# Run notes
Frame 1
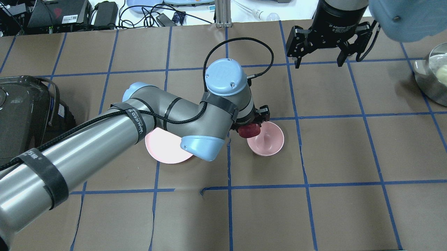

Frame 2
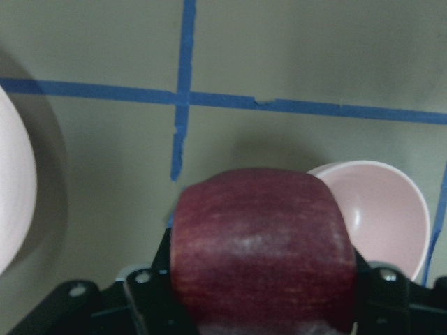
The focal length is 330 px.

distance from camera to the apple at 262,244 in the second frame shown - 11 cm
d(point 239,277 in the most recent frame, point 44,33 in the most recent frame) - 21 cm
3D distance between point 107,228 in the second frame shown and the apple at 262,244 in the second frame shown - 17 cm
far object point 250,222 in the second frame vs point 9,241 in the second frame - Point 9,241 in the second frame
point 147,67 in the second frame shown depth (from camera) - 23 cm
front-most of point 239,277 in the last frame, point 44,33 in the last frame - Point 239,277 in the last frame
